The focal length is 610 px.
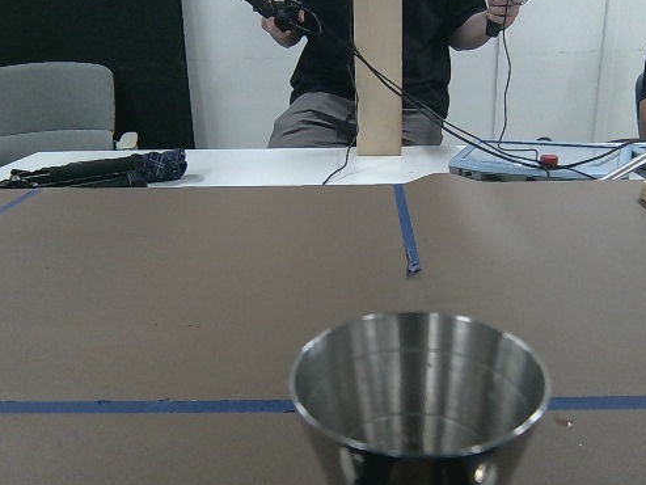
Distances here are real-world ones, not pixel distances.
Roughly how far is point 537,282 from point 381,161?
81.0 centimetres

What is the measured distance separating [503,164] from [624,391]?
0.776 m

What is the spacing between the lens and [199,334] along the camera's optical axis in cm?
37.5

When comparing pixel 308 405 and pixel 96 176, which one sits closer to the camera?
pixel 308 405

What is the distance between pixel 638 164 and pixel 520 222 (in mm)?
535

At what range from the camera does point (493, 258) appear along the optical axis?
465 mm

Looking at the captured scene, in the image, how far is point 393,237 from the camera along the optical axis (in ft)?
1.687

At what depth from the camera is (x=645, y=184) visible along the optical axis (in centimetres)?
57.4

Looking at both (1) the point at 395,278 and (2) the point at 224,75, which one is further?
(2) the point at 224,75

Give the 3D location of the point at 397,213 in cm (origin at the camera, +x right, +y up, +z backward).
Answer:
(7.2, 2.8, -57.9)

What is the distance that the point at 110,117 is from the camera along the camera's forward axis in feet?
7.639

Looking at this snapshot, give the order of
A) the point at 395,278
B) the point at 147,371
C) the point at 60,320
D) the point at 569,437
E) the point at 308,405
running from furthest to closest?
the point at 395,278
the point at 60,320
the point at 147,371
the point at 569,437
the point at 308,405

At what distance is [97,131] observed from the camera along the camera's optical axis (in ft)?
7.602

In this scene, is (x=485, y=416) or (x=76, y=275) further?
(x=76, y=275)

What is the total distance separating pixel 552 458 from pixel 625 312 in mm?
156

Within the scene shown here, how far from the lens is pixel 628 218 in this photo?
21.14 inches

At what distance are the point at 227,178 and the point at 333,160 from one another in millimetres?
229

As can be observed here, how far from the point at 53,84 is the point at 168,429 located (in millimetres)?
2252

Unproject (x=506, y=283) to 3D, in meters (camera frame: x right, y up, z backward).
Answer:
(0.129, -0.029, -0.421)

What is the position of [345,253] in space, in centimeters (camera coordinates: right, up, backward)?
(1.8, -0.9, -48.8)

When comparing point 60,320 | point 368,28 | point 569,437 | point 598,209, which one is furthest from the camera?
point 368,28

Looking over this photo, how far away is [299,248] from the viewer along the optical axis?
0.502 m

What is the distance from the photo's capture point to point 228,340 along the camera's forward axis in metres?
0.366
